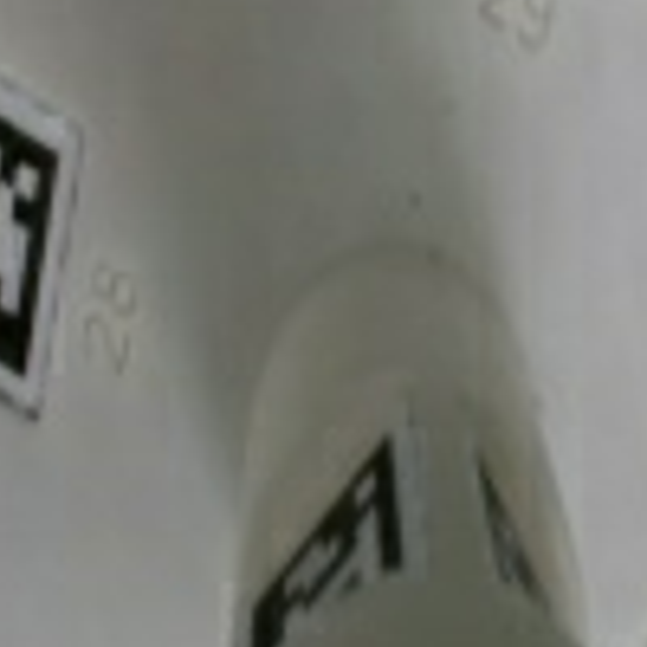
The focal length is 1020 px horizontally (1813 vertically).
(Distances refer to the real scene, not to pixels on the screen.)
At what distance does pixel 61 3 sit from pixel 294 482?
50 millimetres

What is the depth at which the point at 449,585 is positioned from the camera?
9.2 centimetres

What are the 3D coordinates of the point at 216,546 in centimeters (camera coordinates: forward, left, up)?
(15.1, 1.6, -1.9)

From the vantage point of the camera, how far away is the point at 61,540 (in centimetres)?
15.1

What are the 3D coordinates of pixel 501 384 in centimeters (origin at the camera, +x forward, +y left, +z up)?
(13.1, -2.3, -0.4)

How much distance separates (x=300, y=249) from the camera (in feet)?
0.469

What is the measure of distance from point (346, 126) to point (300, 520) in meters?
0.040

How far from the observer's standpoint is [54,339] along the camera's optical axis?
14.5 centimetres

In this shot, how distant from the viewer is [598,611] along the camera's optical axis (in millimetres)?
154

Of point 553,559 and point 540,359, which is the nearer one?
point 553,559

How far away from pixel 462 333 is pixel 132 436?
4.9cm

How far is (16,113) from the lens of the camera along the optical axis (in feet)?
0.456

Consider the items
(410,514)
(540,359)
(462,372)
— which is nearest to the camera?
(410,514)

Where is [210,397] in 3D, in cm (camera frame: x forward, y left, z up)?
(14.7, 1.6, -0.6)

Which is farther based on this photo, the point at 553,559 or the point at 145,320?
the point at 145,320

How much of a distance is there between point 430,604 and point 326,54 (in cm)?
6.0

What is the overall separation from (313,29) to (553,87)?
32 millimetres

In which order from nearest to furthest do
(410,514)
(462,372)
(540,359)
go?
(410,514)
(462,372)
(540,359)

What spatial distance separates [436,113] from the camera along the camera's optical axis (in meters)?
0.140

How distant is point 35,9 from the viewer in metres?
0.137

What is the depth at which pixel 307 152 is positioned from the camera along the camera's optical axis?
14.0 centimetres

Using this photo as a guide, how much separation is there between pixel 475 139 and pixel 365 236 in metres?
0.016
